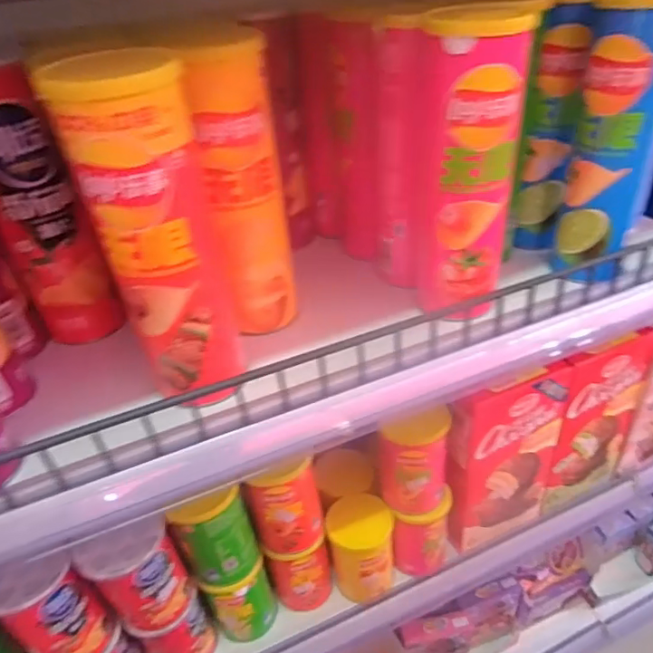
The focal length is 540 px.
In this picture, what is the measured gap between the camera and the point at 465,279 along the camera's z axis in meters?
0.43

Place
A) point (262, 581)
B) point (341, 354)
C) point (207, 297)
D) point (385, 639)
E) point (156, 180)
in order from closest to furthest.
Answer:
1. point (156, 180)
2. point (207, 297)
3. point (341, 354)
4. point (262, 581)
5. point (385, 639)

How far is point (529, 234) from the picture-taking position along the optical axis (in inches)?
21.11

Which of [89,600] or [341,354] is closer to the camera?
[341,354]

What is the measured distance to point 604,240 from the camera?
0.46m

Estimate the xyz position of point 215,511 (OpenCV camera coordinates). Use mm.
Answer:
(-94, 157, 442)

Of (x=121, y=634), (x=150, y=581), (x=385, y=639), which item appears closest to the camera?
(x=150, y=581)

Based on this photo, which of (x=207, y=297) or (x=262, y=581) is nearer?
(x=207, y=297)

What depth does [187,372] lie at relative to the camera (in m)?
0.37

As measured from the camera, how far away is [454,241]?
0.41m

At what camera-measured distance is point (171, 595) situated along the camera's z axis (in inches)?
17.88

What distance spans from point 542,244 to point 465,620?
0.55 metres

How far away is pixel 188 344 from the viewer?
0.36 m

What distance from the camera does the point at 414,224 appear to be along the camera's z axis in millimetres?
450

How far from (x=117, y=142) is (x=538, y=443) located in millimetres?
476

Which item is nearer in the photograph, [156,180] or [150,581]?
[156,180]

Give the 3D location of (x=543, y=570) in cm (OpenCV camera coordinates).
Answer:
(35.5, 39.8, 81.6)

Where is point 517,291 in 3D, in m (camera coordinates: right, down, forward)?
(0.151, -0.026, 0.424)

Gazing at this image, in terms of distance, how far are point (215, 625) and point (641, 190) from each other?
0.58 metres

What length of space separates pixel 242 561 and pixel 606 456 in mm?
457

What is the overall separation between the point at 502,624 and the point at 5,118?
2.900 ft

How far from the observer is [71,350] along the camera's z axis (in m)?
0.49

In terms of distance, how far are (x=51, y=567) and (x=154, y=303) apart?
0.24m
